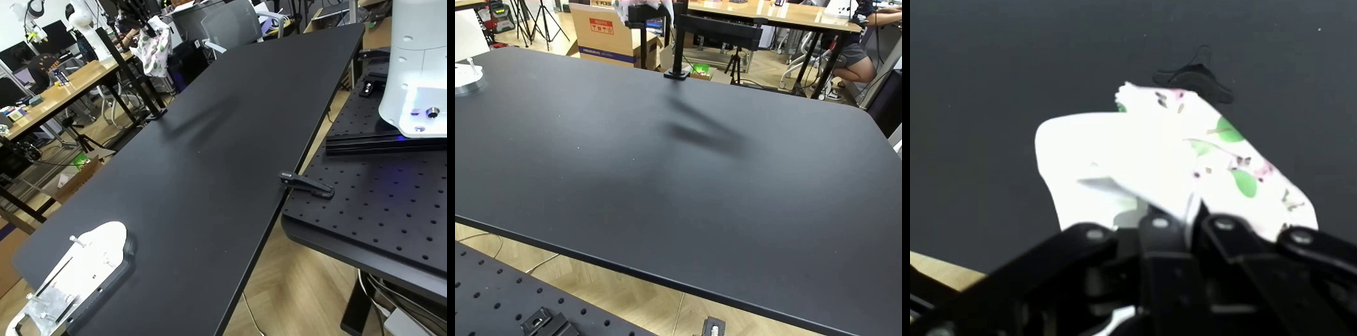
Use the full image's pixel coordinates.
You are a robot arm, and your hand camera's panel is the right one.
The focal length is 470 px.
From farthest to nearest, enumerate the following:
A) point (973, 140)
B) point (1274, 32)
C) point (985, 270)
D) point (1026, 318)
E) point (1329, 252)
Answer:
point (985, 270)
point (973, 140)
point (1274, 32)
point (1329, 252)
point (1026, 318)

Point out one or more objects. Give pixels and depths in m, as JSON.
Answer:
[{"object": "floral cloth", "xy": [1223, 165], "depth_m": 0.167}]

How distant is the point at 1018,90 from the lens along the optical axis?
48.2 centimetres

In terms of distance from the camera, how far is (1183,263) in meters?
0.105

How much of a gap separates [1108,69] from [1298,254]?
36.7 cm

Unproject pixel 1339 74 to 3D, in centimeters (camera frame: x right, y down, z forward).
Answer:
(18.2, -8.4, 43.8)

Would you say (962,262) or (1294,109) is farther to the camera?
(962,262)

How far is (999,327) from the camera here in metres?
0.088

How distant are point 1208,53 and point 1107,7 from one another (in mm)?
106

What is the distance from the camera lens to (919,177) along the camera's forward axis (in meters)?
0.530

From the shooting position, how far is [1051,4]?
45.0cm

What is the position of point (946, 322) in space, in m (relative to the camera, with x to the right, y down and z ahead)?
(-0.035, 0.029, 0.087)

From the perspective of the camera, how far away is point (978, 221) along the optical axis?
0.537 metres

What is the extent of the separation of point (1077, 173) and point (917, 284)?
25.8 cm

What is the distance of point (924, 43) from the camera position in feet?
1.575

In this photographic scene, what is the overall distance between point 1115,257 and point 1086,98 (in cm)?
36.6

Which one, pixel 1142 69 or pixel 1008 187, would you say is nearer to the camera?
pixel 1142 69

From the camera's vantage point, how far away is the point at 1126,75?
46.2 centimetres
